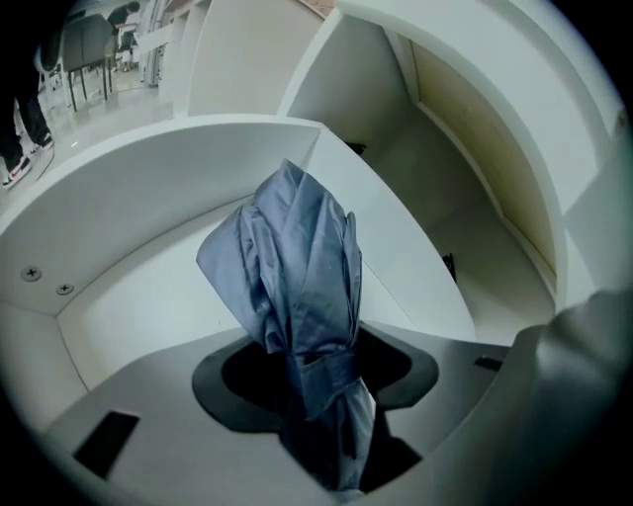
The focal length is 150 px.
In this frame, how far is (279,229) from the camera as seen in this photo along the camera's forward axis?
0.070m

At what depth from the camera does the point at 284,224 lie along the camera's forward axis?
0.070 m

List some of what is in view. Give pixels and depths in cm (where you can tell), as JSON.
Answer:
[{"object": "drawer wall", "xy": [149, 198]}, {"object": "umbrella", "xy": [298, 267], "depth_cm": 6.7}]

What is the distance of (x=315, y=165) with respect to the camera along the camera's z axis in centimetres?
16.5

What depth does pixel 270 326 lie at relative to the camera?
0.206 feet
